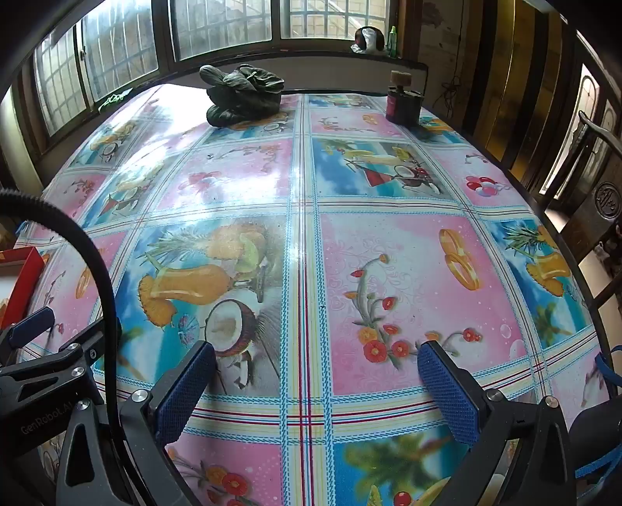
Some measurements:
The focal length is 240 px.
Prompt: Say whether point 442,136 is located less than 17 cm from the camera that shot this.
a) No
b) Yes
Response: a)

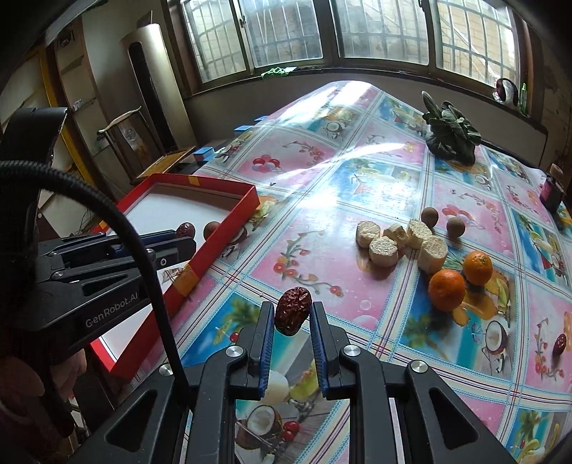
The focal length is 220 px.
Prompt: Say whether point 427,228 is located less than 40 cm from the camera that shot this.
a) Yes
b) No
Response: a)

